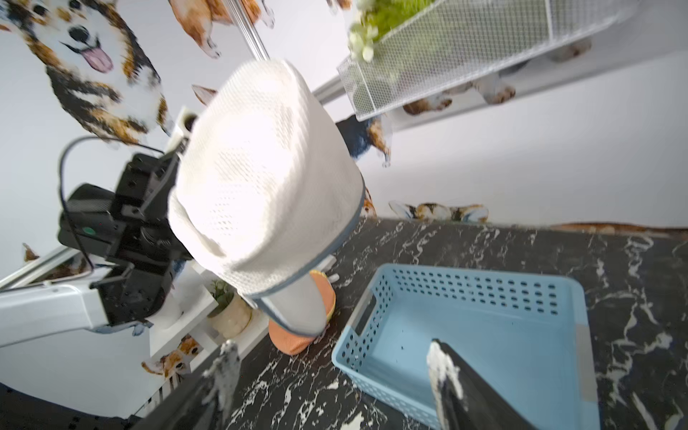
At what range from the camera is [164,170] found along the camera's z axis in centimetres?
27.1

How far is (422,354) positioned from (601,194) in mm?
423

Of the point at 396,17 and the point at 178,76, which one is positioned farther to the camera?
the point at 178,76

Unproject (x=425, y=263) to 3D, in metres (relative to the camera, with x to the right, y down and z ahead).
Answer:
(0.217, 0.101, 0.572)

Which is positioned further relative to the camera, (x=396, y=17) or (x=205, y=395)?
(x=396, y=17)

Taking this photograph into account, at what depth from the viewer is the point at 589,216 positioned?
1.529 ft

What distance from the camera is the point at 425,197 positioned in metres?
0.701

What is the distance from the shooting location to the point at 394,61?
413 mm

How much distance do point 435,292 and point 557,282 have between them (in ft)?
0.603

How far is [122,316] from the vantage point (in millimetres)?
318

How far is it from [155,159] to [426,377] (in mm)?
471

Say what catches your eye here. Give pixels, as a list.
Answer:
- bag (268, 175)

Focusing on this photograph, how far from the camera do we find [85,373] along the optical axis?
581mm

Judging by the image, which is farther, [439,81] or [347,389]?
[347,389]

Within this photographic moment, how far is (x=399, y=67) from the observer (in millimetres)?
417

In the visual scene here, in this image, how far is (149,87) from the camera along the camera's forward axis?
2.043ft

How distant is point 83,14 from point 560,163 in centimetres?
105.2

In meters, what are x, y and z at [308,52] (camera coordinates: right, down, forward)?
(-0.073, -0.440, 0.686)
